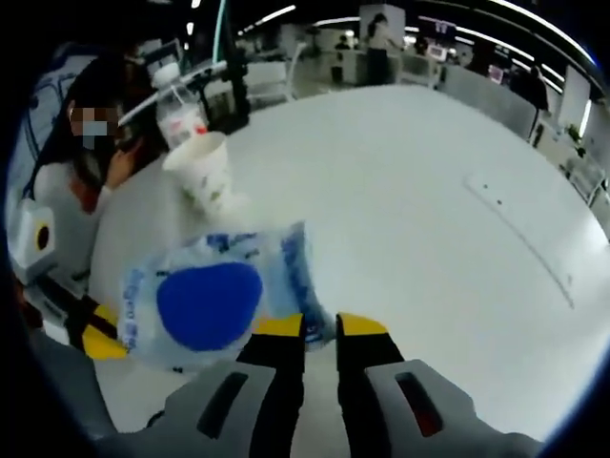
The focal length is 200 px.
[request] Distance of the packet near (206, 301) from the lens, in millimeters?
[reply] 141 millimeters
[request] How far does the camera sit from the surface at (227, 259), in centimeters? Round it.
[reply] 17 centimeters
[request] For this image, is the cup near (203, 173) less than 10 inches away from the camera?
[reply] Yes
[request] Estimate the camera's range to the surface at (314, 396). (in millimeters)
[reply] 101 millimeters
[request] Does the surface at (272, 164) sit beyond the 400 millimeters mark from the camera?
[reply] No
